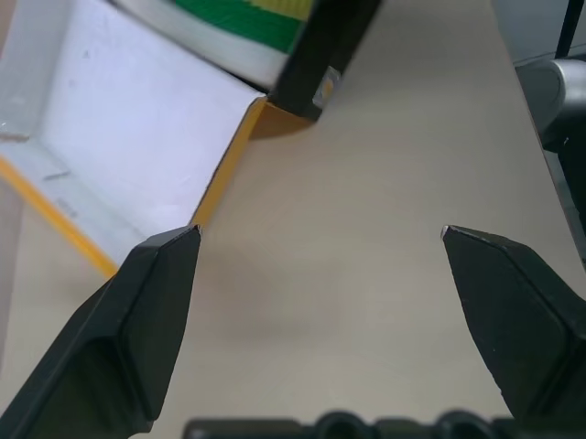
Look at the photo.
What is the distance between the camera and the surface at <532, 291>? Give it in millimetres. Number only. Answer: 67
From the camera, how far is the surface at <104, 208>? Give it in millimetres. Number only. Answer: 219
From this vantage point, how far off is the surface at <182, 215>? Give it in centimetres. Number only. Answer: 20.8
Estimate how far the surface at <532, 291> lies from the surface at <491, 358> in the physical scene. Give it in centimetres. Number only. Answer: 2.3
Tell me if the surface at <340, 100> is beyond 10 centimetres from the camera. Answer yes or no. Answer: yes
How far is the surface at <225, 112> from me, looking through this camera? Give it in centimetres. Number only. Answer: 18.9
